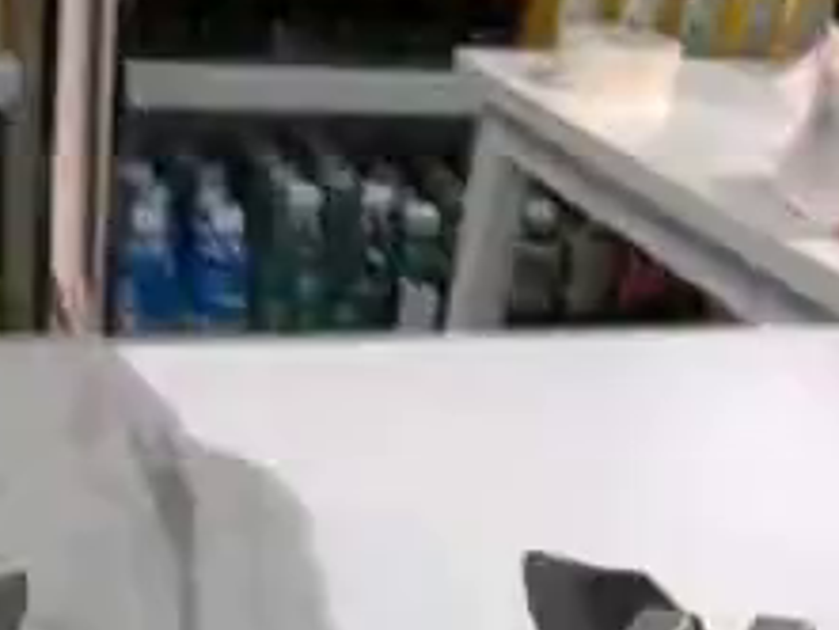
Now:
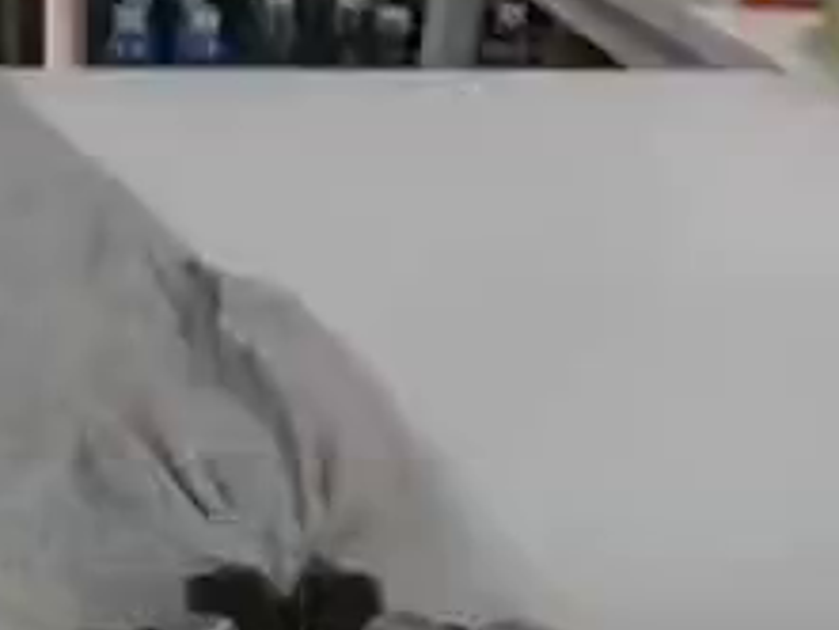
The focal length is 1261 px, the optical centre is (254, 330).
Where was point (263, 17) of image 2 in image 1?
[287, 216]
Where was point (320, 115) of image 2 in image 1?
[436, 401]
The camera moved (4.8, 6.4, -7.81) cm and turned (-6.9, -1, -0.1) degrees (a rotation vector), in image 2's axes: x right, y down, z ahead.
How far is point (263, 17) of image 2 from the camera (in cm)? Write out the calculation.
In image 1: (287, 216)
Lens distortion: small
With the camera's turn undone = (287, 216) rotated by (6.9, 1, 0.1) degrees = (310, 60)
Shift in x = 310 − 263 = 47 px
Pixels from centre = 310 − 254 = 56 px
Depth = (focal length × move right − pixels from centre × move ahead) ÷ shift = (1261 × 4.8 − 56 × (-7.81)) ÷ 47 = (6052.8 − (-437.36)) ÷ 47 = 6490.16 ÷ 47 = 138.1 cm
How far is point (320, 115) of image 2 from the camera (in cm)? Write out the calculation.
In image 1: (436, 401)
Lens distortion: small
With the camera's turn undone = (436, 401) rotated by (6.9, 1, 0.1) degrees = (459, 249)
Shift in x = 459 − 320 = 139 px
Pixels from centre = 459 − 254 = 205 px
Depth = (focal length × move right − pixels from centre × move ahead) ÷ shift = (1261 × 4.8 − 205 × (-7.81)) ÷ 139 = (6052.8 − (-1601.05)) ÷ 139 = 7653.85 ÷ 139 = 55.1 cm
